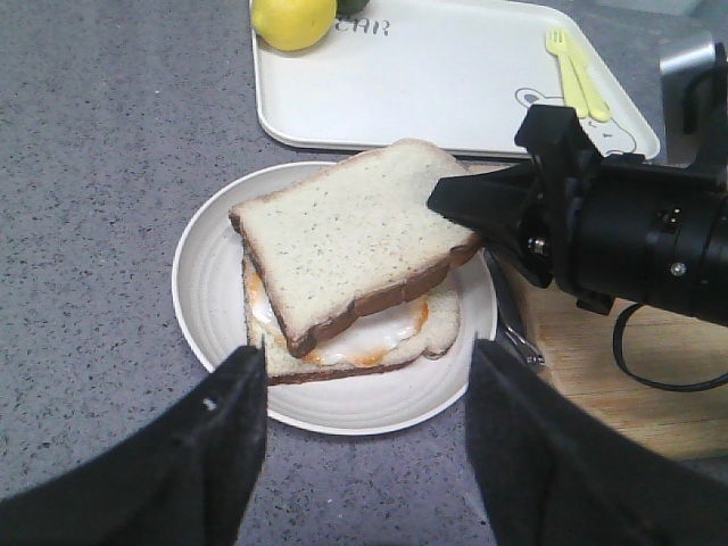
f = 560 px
Seen from the camera, the surface at (317, 481) lies at a depth of 0.29 m.
Seen from the camera, the surface at (579, 49) lies at a depth of 0.63 m.
Seen from the camera, the bread at (347, 240) lies at a depth of 0.31 m.
